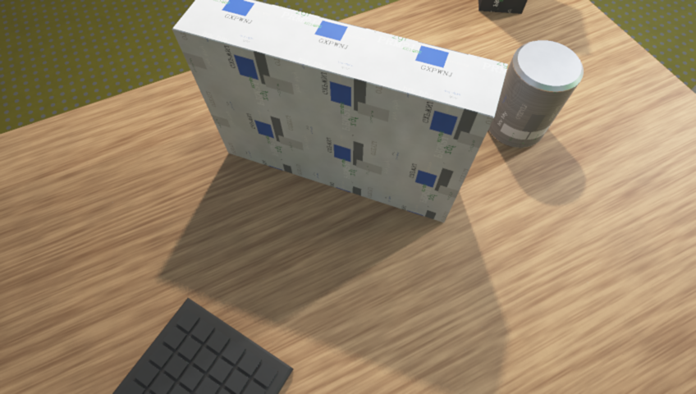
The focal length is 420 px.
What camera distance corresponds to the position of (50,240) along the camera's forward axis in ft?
1.554

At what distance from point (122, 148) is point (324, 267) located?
0.995ft

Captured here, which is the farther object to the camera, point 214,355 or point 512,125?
point 512,125

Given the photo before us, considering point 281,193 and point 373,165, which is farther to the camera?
point 281,193

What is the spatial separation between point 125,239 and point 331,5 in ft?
5.981

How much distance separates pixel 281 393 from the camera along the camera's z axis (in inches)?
15.72

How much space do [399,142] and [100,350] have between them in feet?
1.172

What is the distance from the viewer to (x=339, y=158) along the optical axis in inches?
17.48

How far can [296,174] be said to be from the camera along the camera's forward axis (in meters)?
0.510

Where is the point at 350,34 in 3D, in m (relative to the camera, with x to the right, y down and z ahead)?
(0.002, -0.137, 0.356)

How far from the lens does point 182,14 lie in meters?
1.987

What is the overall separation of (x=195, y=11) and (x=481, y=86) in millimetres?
253

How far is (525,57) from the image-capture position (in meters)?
0.453

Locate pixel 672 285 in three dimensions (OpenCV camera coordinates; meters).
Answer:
(0.344, 0.094, 0.447)

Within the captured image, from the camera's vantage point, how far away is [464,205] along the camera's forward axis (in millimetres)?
492

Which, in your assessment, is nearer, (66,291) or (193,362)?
(193,362)

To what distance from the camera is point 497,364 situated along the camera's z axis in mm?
410

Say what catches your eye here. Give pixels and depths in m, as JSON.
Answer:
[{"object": "box", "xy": [341, 101], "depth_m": 0.362}, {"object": "can", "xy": [534, 92], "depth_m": 0.443}]
